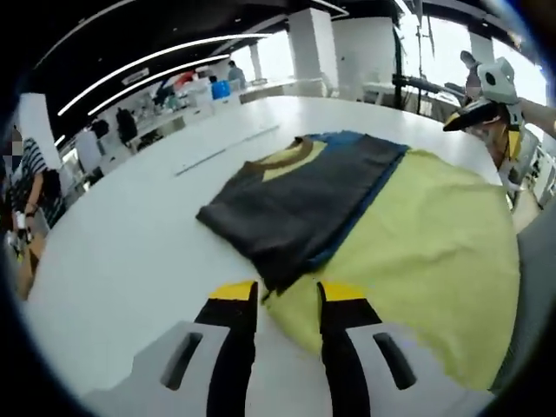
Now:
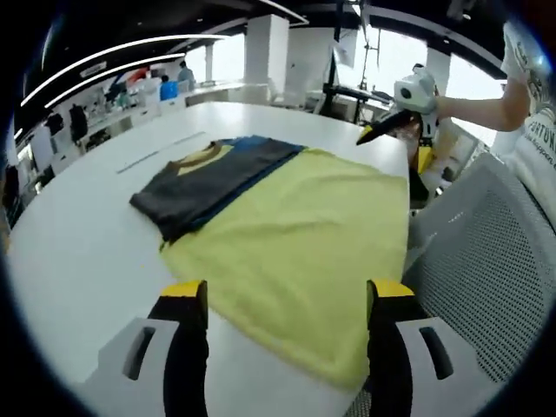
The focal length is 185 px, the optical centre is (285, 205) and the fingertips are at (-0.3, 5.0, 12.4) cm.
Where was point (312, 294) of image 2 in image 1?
[466, 346]
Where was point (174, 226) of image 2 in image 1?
[284, 265]
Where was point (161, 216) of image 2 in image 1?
[258, 248]
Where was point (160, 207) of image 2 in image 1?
[250, 230]
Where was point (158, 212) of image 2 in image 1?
[251, 240]
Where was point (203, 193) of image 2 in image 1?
[315, 209]
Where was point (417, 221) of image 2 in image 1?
[520, 238]
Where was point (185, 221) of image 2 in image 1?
[301, 258]
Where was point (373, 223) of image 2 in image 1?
[496, 245]
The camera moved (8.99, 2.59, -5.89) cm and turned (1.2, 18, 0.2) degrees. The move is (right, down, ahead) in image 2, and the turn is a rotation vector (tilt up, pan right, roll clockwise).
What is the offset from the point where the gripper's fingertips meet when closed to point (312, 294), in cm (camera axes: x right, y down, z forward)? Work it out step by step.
Same point in image 1: (466, 346)
Lens distortion: too large to triangulate
Depth ≈ 16.0 cm
Right of the camera ≈ 2.5 cm
Down from the camera ≈ 8.5 cm
From the fingertips = (right, down, depth) - fingertips = (2.5, 8.5, 16.0) - (-0.3, 5.0, 12.4) = (2.8, 3.5, 3.6) cm
Between the fingers? no
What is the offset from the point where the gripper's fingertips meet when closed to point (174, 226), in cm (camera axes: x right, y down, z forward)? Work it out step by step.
Same point in image 1: (284, 265)
Lens distortion: too large to triangulate
Depth ≈ 19.4 cm
Right of the camera ≈ -13.6 cm
Down from the camera ≈ 2.5 cm
From the fingertips = (right, down, depth) - fingertips = (-13.6, 2.5, 19.4) - (-0.3, 5.0, 12.4) = (-13.3, -2.5, 7.0) cm
Between the fingers? no
